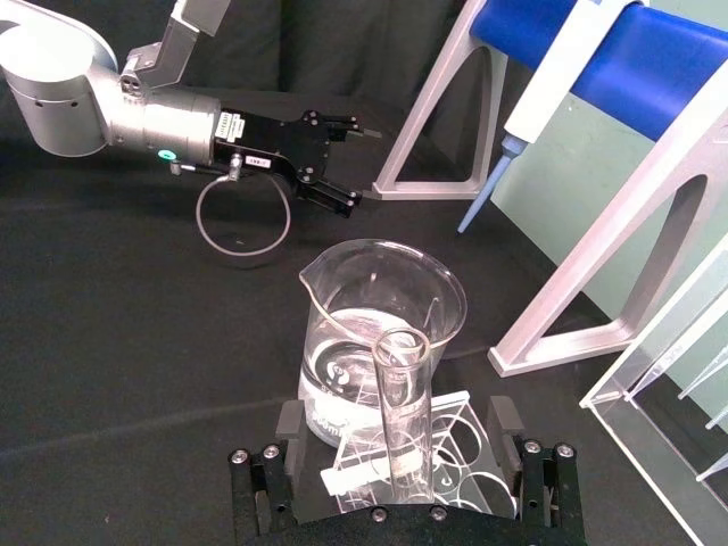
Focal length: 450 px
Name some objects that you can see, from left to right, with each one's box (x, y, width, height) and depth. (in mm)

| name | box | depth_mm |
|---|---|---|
| glass beaker | [298, 239, 168, 208] | 316 |
| clear acrylic box | [581, 235, 147, 311] | 402 |

